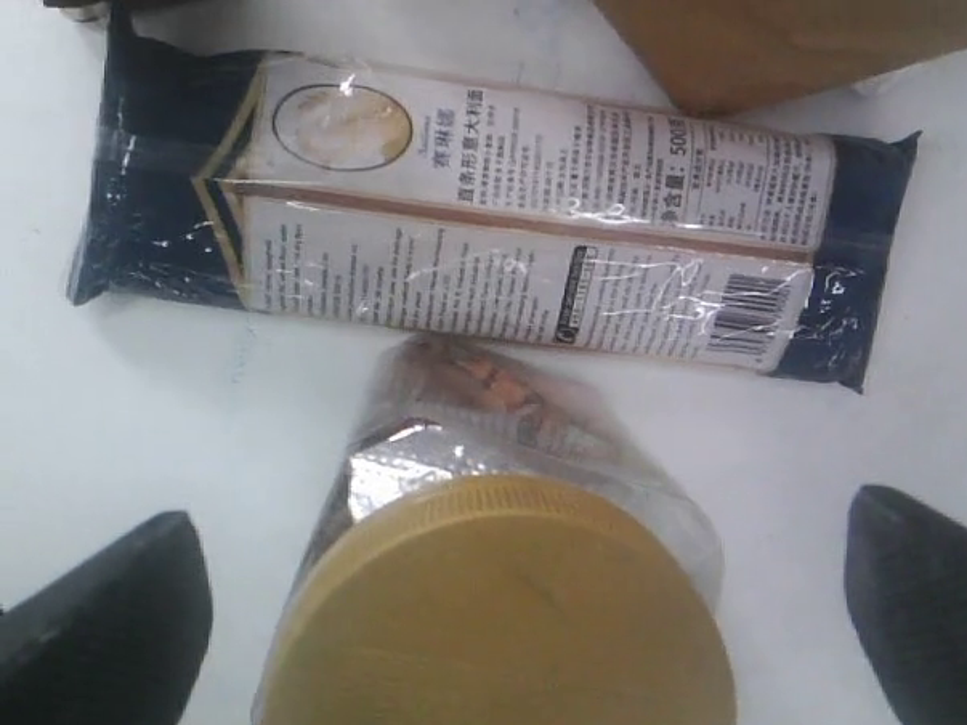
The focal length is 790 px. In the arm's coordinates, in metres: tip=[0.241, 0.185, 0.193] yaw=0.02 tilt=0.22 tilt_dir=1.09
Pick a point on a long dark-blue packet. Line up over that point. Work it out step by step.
Long dark-blue packet: at (483, 217)
Where the gripper would land: (499, 492)
Error right in the picture ≈ 0.007 m, ignoring height (the point only appears left of the landing spot because of the viewpoint)
Error up in the picture ≈ 0.053 m
Picture right, in the arm's axes = (cos(yaw), sin(yaw)) = (cos(0.02), sin(0.02)) = (1.000, 0.020)
Picture up, in the arm's axes = (-sin(yaw), cos(yaw)) = (-0.020, 1.000)
Move = error right × picture right + error up × picture up = 0.007 × (1.000, 0.020) + 0.053 × (-0.020, 1.000) = (0.006, 0.053) m
Target = tip + move = (0.241, 0.185) + (0.006, 0.053) = (0.247, 0.238) m
Length of the move = √(0.006² + 0.053²) = 0.053 m
Lined up before moving (within 0.02 m)? 0.053 ≥ 0.02, so no
